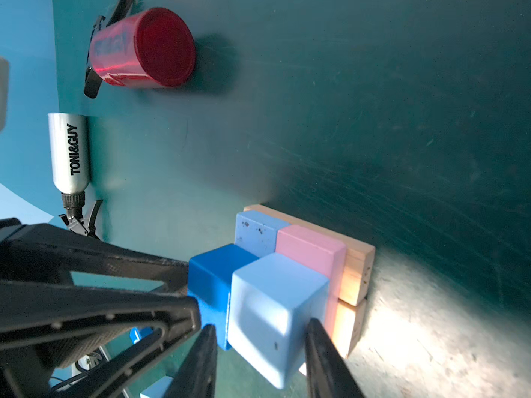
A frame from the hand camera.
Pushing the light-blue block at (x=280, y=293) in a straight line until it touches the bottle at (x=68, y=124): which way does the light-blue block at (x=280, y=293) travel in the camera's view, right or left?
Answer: left
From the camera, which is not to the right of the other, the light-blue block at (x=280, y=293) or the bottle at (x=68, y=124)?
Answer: the bottle
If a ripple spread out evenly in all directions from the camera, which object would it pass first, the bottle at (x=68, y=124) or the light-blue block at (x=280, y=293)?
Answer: the light-blue block
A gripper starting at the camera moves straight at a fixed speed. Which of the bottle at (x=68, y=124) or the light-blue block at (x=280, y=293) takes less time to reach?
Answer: the light-blue block
